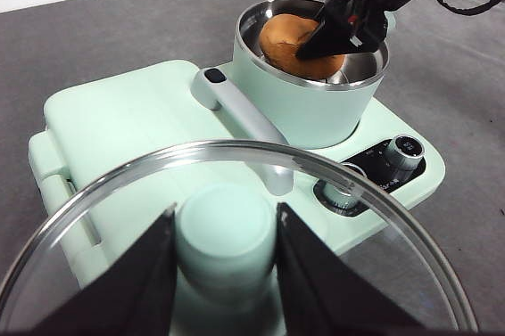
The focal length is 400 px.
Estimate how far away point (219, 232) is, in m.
0.110
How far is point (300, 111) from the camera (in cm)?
38.3
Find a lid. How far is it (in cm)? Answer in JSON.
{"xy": [185, 233], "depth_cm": 11.0}
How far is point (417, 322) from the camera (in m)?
0.068
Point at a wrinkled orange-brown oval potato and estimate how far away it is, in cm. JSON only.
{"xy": [285, 32], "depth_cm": 42.0}
